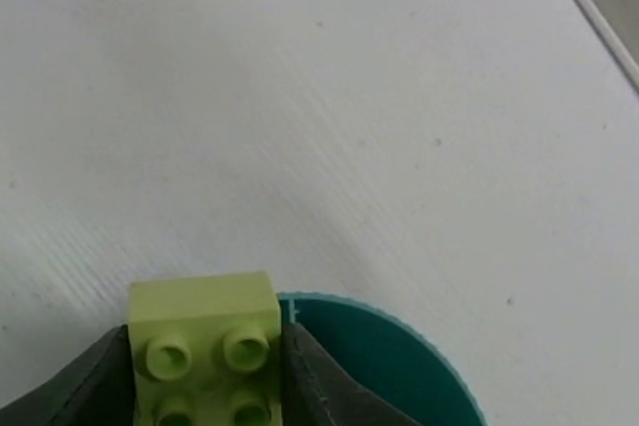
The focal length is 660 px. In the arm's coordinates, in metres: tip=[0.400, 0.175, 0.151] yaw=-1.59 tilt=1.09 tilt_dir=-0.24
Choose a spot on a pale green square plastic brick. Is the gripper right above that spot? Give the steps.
Pale green square plastic brick: pixel (203, 335)
Where the gripper would land: (208, 341)
Gap right in the image ≈ -0.004 m
Gap up in the image ≈ 0.001 m
Image right, in the arm's axes = (cos(yaw), sin(yaw)) = (cos(-1.59), sin(-1.59)) = (-0.019, -1.000)
Image up, in the arm's axes = (-sin(yaw), cos(yaw)) = (1.000, -0.019)
Move = gap right × image right + gap up × image up = -0.004 × (-0.019, -1.000) + 0.001 × (1.000, -0.019) = (0.001, 0.004) m
New position = tip + move = (0.400, 0.175) + (0.001, 0.004) = (0.401, 0.179) m
Length of the move = √(0.001² + 0.004²) = 0.004 m
Lined up (within 0.02 m)? 0.004 < 0.02, so yes
